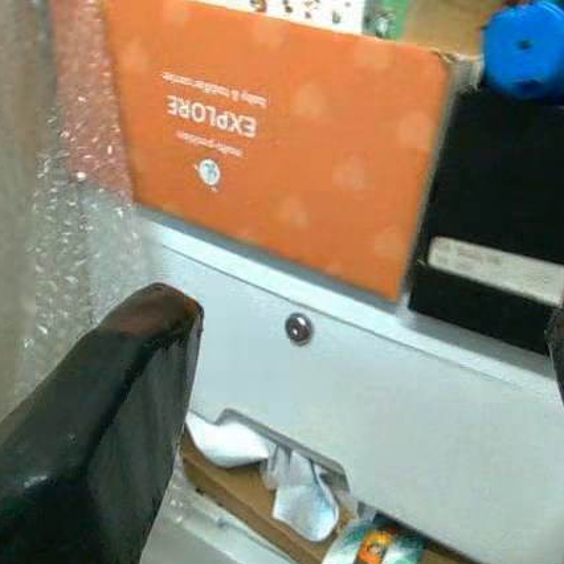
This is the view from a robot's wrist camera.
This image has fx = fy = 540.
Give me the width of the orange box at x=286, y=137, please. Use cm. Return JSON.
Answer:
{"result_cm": 13.3}
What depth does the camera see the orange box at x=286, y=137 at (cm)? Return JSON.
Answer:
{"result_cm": 30.8}
